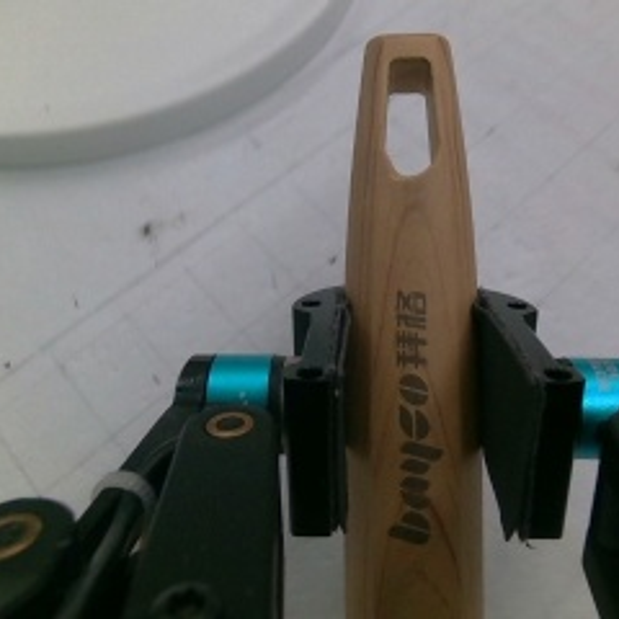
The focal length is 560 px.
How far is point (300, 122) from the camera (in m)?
0.176
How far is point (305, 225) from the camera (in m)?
0.160
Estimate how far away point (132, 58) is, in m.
0.172
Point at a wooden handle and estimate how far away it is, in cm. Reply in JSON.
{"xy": [411, 282], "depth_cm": 8.5}
